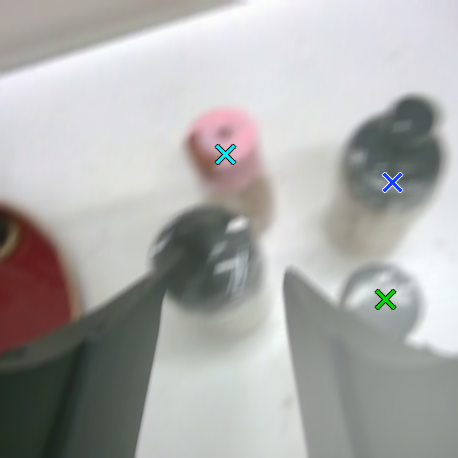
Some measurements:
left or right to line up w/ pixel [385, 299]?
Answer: right
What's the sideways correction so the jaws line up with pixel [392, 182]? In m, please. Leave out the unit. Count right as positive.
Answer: 0.094
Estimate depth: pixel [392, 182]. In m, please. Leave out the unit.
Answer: 0.209
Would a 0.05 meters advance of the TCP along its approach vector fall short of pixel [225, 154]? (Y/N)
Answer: Y
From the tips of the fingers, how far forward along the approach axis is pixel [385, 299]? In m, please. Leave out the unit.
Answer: 0.015
